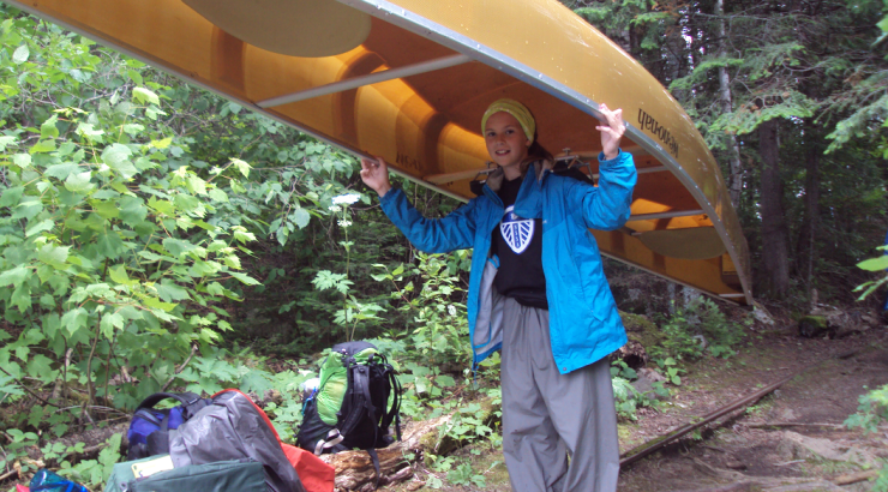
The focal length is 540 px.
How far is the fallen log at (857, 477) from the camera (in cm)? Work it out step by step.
Edge pixels: (832, 482), (877, 473)
True size ≈ 30.1 cm
Apparent size = √((877 - 832)² + (482 - 473)²) = 46 px
Depth = focal length × true size / apparent size = 540 × 30.1 / 46 = 353.3 cm
